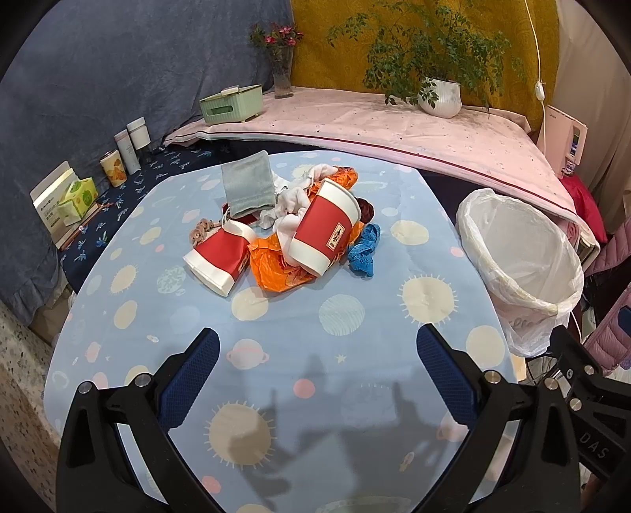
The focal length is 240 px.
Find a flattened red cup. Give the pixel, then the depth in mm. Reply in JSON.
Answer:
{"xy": [221, 260], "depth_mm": 273}

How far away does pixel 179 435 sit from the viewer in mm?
155

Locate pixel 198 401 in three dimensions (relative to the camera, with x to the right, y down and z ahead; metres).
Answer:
(-0.113, 0.139, 0.182)

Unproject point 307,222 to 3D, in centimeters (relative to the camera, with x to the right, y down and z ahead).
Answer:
(-0.9, -3.2, 23.4)

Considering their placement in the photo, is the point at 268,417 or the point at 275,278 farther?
the point at 275,278

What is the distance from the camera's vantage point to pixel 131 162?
70.1cm

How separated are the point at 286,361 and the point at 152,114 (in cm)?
107.4

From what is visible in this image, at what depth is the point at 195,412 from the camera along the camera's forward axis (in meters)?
0.173

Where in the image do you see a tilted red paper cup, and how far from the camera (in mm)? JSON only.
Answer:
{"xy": [325, 226], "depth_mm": 237}

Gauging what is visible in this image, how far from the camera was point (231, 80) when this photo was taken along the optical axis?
91.4 cm

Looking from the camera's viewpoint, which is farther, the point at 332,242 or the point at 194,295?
the point at 194,295

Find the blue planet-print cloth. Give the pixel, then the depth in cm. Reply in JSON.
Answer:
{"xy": [343, 311], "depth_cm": 24.3}

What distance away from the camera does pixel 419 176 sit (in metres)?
0.425

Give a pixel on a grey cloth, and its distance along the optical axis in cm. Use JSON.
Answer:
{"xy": [248, 185], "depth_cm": 33.8}

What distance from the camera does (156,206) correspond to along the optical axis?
463 mm

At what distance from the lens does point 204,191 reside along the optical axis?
0.456 metres

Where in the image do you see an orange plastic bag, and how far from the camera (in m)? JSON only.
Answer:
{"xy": [276, 272], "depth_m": 0.270}

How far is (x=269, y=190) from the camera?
33.7 centimetres

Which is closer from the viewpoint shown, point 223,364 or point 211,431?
point 211,431

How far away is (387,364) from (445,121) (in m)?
0.746

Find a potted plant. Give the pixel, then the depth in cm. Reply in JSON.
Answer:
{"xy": [439, 97], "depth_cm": 58.8}

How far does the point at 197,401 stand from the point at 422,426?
0.205 meters

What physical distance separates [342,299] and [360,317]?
2.9cm
